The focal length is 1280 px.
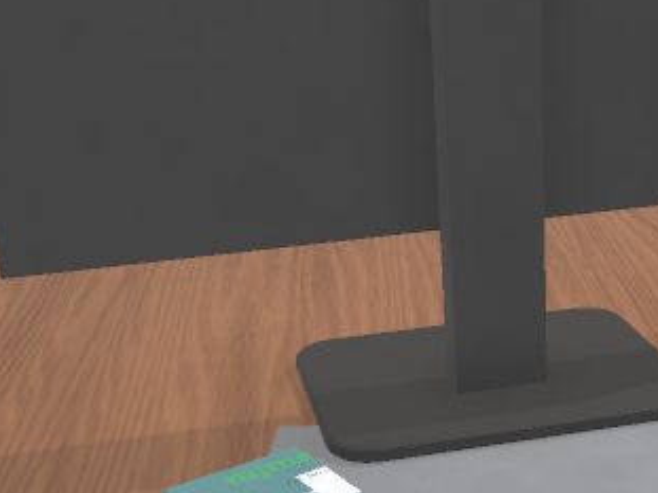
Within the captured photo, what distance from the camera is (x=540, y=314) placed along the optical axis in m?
0.734

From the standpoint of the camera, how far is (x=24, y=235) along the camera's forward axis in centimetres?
70.1

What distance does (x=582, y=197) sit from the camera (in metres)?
0.746

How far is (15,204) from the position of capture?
0.695 metres

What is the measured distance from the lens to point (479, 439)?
0.688 m

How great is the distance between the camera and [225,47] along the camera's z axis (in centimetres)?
69.0

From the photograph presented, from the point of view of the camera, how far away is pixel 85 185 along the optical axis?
2.292 feet

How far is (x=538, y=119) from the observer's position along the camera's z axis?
2.299 ft
